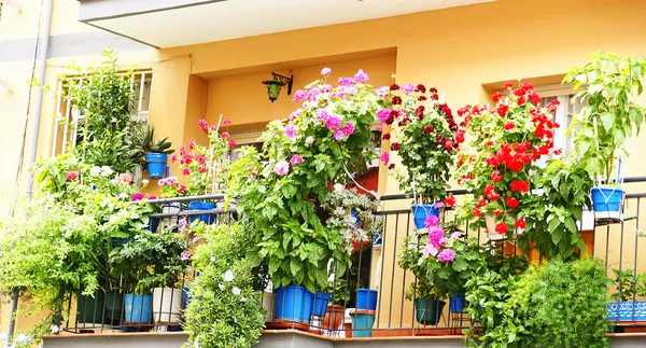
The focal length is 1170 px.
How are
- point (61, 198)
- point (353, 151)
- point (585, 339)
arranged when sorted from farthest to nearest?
point (61, 198)
point (353, 151)
point (585, 339)

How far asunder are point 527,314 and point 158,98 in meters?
6.05

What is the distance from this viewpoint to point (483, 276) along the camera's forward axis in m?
9.11

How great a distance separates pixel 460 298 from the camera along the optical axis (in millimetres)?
9797

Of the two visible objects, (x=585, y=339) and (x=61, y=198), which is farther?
(x=61, y=198)

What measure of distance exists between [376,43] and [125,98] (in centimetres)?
306

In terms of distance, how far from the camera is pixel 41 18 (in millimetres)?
14094

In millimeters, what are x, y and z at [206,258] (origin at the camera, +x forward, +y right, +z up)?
(9852, -984, -708)

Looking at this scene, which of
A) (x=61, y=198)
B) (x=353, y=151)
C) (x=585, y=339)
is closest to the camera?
(x=585, y=339)

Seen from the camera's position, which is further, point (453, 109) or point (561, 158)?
point (453, 109)

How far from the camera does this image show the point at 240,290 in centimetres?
959

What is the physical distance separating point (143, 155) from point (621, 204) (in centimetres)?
595

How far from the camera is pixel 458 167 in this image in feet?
31.6

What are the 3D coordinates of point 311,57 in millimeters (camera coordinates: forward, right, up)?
(12352, -119, 1228)

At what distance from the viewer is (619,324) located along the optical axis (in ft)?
28.3

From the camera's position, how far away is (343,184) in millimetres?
10109

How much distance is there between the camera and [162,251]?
35.5 ft

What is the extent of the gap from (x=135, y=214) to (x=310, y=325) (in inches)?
89.5

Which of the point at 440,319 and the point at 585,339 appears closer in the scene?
the point at 585,339

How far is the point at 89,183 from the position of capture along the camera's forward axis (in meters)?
11.9

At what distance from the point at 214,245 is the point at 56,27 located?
5315mm

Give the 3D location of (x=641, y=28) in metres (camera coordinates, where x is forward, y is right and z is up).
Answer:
(10.36, 2.82, 1.29)

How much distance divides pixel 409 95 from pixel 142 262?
9.87ft
